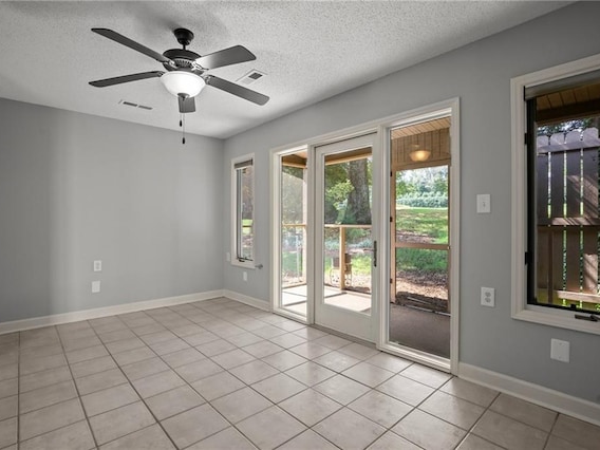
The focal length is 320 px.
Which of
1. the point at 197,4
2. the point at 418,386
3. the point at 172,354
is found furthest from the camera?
the point at 172,354

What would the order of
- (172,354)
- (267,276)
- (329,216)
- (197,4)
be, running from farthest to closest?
(267,276)
(329,216)
(172,354)
(197,4)

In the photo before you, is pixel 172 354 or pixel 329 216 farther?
pixel 329 216

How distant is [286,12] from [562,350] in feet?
9.48

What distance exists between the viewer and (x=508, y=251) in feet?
7.89

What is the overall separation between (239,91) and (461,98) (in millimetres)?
1788

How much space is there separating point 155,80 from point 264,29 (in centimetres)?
142

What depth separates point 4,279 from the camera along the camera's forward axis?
3.54 metres

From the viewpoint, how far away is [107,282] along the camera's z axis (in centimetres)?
427

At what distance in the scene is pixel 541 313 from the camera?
2.28 m

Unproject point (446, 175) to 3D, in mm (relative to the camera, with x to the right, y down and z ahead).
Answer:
(1935, -652, 4373)

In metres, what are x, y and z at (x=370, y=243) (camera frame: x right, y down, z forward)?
(0.73, 0.19, 3.40)

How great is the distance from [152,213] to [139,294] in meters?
1.17

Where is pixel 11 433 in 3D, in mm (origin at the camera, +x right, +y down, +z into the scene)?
(-1714, 1237, 1852)

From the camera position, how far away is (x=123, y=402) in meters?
2.20

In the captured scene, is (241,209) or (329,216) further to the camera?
(241,209)

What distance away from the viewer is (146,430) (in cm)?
192

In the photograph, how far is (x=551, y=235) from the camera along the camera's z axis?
2.33 meters

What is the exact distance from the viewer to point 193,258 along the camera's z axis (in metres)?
5.14

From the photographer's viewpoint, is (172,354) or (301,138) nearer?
(172,354)

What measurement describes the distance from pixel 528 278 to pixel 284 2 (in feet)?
8.25

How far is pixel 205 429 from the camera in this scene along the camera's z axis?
1.94 metres

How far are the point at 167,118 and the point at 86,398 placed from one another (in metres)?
3.45
